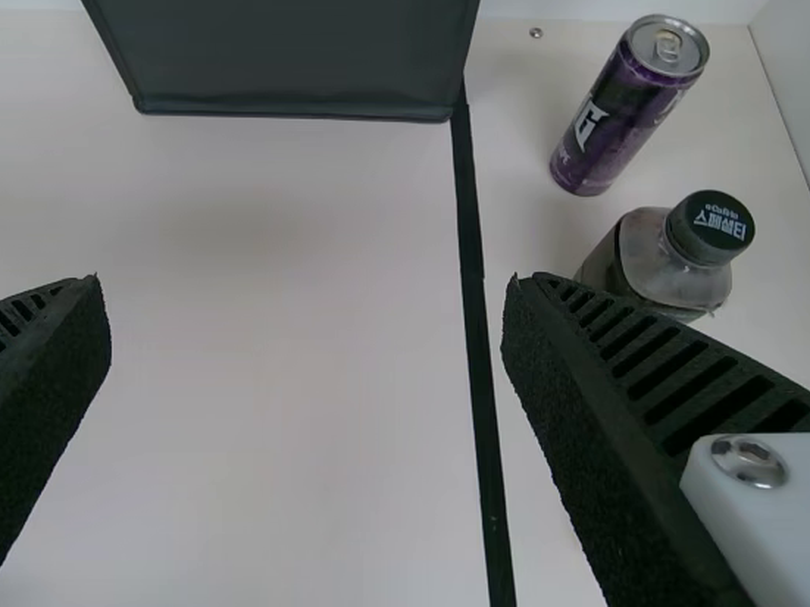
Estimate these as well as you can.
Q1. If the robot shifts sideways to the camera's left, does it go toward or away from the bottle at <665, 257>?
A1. away from

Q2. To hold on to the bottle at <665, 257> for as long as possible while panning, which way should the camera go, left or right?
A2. right

